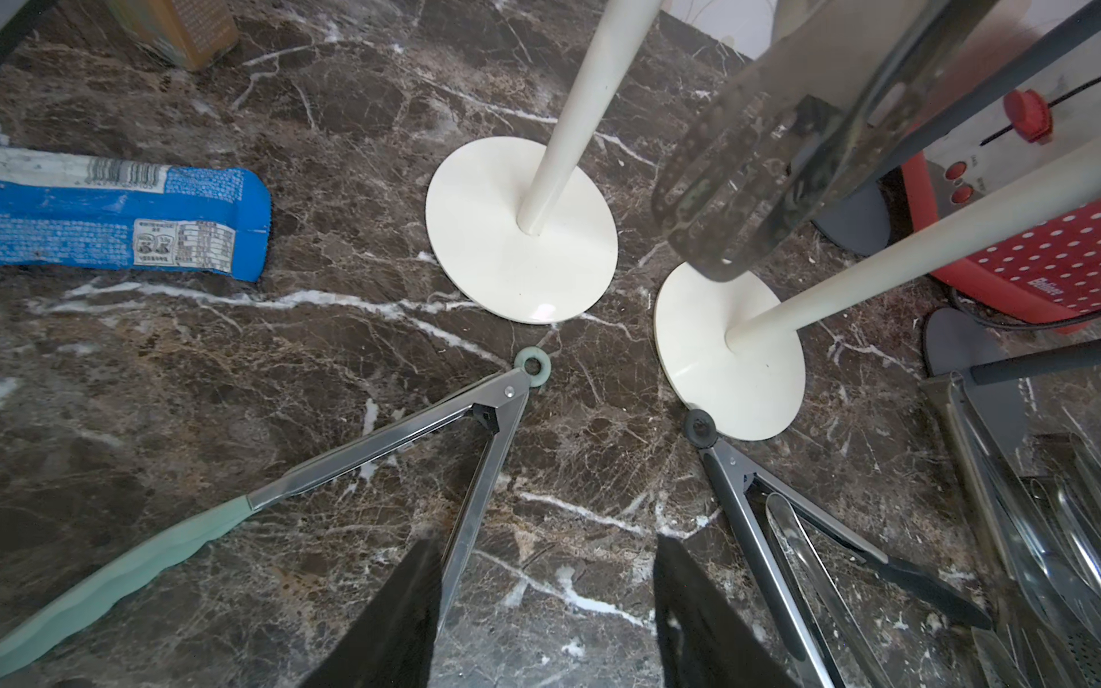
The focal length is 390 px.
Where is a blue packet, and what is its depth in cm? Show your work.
Pixel: (109, 213)
Edges: (129, 267), (136, 162)
Size in pixels = sqrt((136 - 129)^2 + (267 - 162)^2) = 105 px
Physical size ≈ 5.1 cm
Distance from the camera = focal length * physical size / size in pixels = 390 * 5.1 / 105 = 18.9 cm
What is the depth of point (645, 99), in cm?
36.1
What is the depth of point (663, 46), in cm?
39.5
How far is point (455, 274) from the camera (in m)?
0.24
